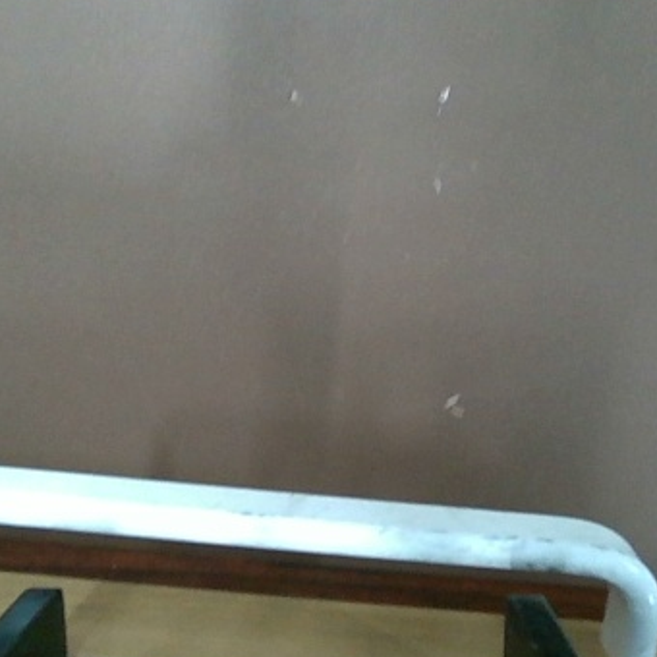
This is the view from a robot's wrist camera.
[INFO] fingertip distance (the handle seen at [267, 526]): 2.9 centimeters
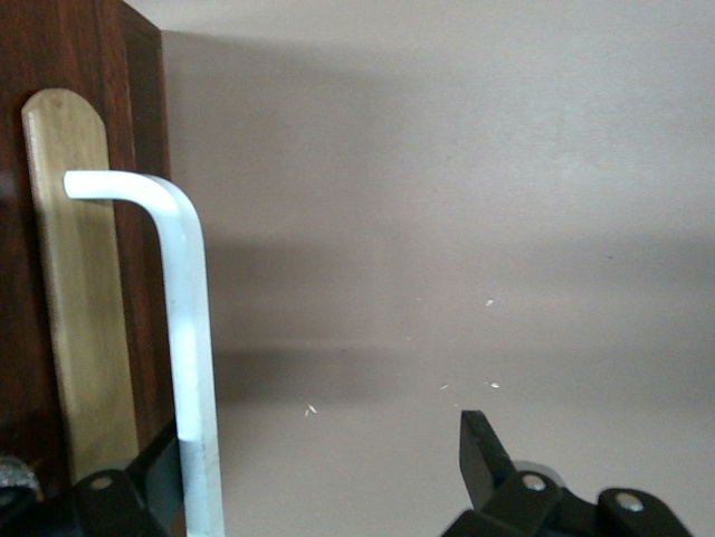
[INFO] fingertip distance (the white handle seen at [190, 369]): 6.5 centimeters
